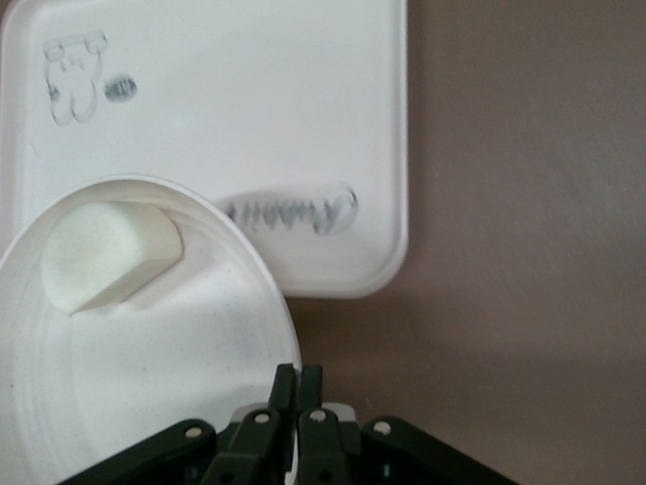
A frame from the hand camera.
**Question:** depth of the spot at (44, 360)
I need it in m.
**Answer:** The spot at (44, 360) sits about 0.211 m away.

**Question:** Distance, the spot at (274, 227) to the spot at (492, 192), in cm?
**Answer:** About 12.3 cm apart.

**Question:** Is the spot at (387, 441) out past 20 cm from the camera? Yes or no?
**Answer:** No

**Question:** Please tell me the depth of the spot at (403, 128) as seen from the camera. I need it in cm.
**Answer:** About 21.6 cm.

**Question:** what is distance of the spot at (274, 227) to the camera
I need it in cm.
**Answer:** Depth: 23.3 cm.

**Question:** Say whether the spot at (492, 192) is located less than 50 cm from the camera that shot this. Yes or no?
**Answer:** Yes

